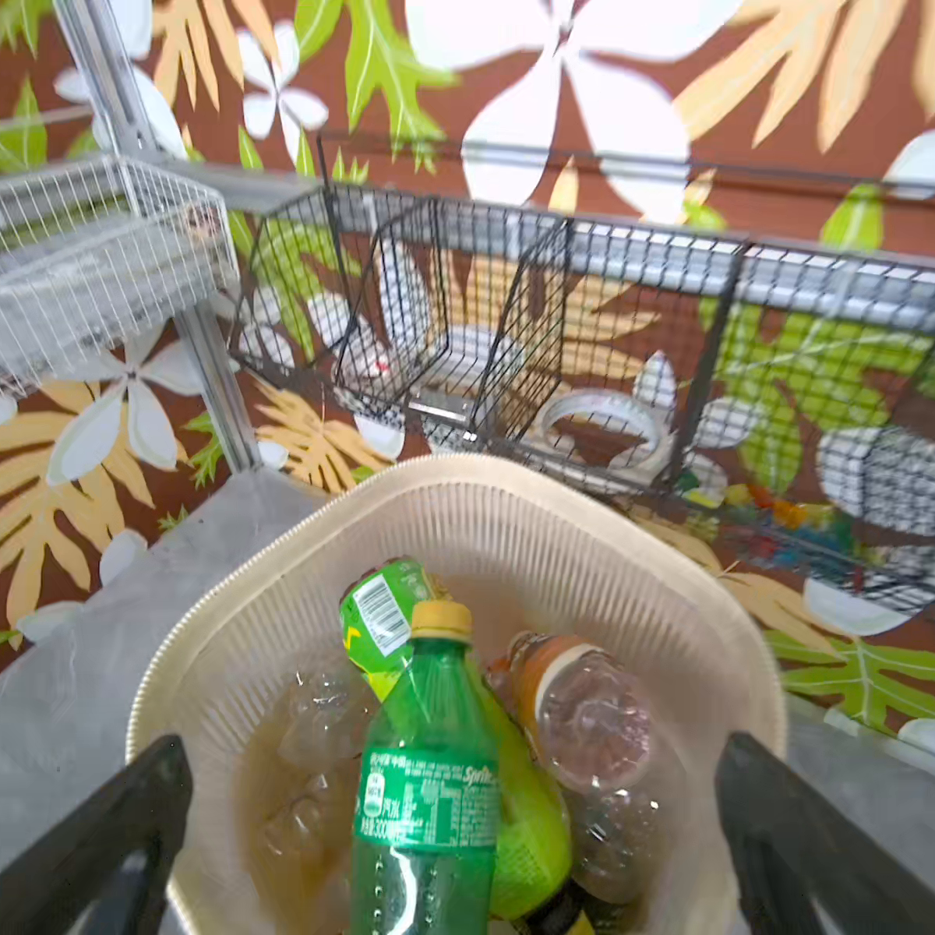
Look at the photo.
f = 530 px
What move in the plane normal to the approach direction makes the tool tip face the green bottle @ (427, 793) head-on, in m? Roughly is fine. 0.01 meters to the left and 0.11 meters down, then it's aligned.
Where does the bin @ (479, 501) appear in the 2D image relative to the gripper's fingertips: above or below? The bin @ (479, 501) appears above the gripper's fingertips in the 2D image.
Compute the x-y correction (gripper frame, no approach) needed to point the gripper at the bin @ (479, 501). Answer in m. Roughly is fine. In the gripper's frame, pointing the fingers straight at the bin @ (479, 501) calls for a shift of 0.03 meters to the right and 0.09 meters down.
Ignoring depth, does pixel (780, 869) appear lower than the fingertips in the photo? Yes.
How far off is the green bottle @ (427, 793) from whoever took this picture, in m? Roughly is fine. Its depth is about 0.21 meters.
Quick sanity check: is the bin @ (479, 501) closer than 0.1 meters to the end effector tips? no
